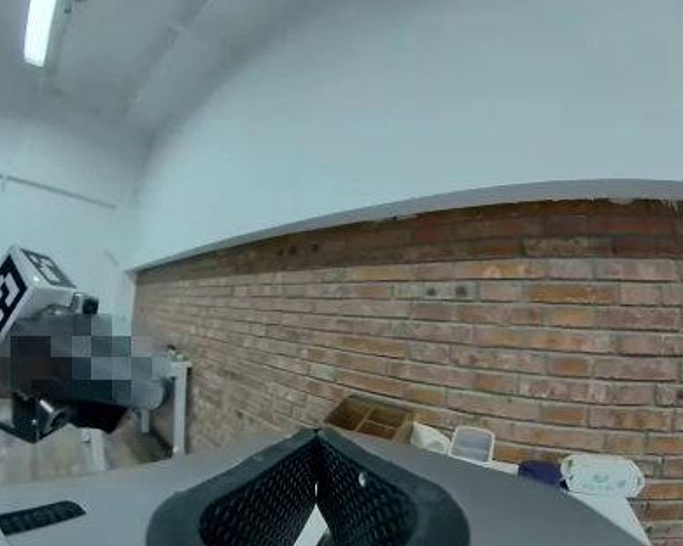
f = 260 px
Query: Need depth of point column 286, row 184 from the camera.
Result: approximately 99.4 cm
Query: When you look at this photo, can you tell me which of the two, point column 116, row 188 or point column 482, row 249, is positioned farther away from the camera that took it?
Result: point column 116, row 188
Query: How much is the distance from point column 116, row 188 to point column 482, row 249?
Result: approximately 342.1 cm
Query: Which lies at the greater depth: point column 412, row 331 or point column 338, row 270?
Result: point column 338, row 270
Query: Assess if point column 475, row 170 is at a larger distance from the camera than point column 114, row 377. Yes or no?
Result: yes
